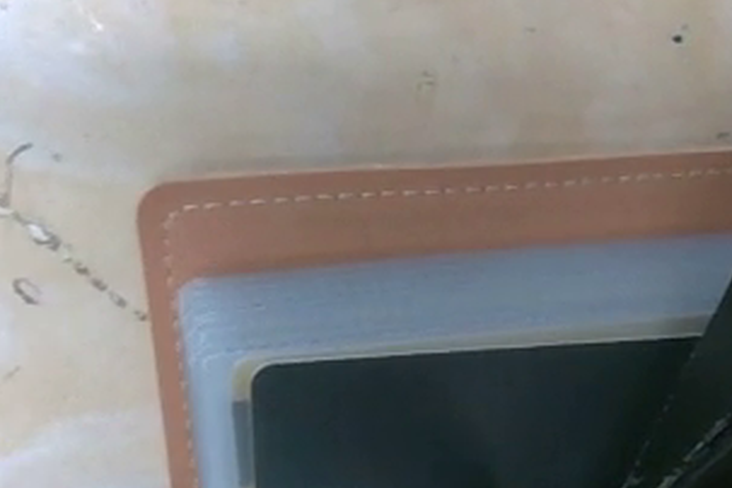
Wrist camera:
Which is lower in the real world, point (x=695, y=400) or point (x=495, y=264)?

Point (x=495, y=264) is lower.

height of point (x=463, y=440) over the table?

It's 22 mm up.

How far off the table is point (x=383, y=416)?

It's 22 mm up.

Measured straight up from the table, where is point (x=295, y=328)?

Its height is 20 mm.

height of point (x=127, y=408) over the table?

It's 0 mm up.

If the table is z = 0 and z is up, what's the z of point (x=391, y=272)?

Its height is 15 mm.

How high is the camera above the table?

It's 152 mm up.

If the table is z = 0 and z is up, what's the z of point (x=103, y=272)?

It's 0 mm up.

